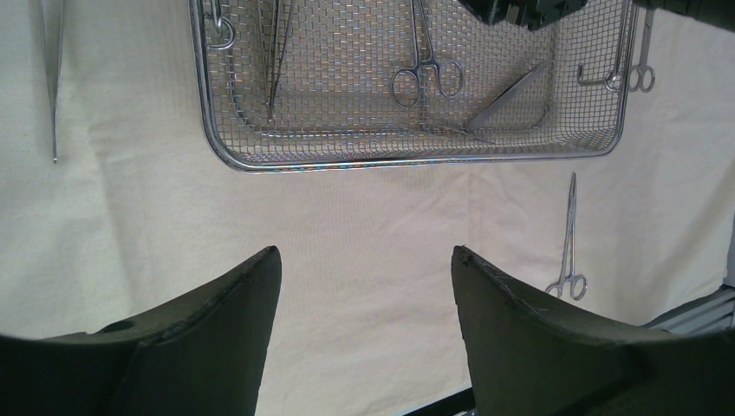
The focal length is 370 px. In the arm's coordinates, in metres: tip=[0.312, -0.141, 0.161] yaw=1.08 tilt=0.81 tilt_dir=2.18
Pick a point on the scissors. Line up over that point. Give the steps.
Scissors: pixel (430, 62)
Going straight down, the gripper lands at: (283, 202)
Offset right in the image ≈ 0.128 m
Offset up in the image ≈ 0.110 m
Image right, in the arm's axes = (cos(yaw), sin(yaw)) = (cos(1.08), sin(1.08)) = (0.471, 0.882)
Image up, in the arm's axes = (-sin(yaw), cos(yaw)) = (-0.882, 0.471)
Move = offset right × image right + offset up × image up = 0.128 × (0.471, 0.882) + 0.110 × (-0.882, 0.471) = (-0.037, 0.165) m
Goal = tip + move = (0.312, -0.141) + (-0.037, 0.165) = (0.275, 0.024) m
Distance to move = √((-0.037)² + 0.165²) = 0.169 m
Lined up already (within 0.02 m)? 0.169 ≥ 0.02, so no
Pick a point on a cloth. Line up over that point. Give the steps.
Cloth: pixel (133, 220)
Going straight down, the gripper lands at: (283, 202)
Offset right in the image ≈ -0.098 m
Offset up in the image ≈ -0.004 m
Image right, in the arm's axes = (cos(yaw), sin(yaw)) = (cos(1.08), sin(1.08)) = (0.471, 0.882)
Image up, in the arm's axes = (-sin(yaw), cos(yaw)) = (-0.882, 0.471)
Move = offset right × image right + offset up × image up = -0.098 × (0.471, 0.882) + (-0.004) × (-0.882, 0.471) = (-0.043, -0.088) m
Goal = tip + move = (0.312, -0.141) + (-0.043, -0.088) = (0.269, -0.229) m
Distance to move = √((-0.043)² + (-0.088)²) = 0.098 m
Lined up already (within 0.02 m)? 0.098 ≥ 0.02, so no
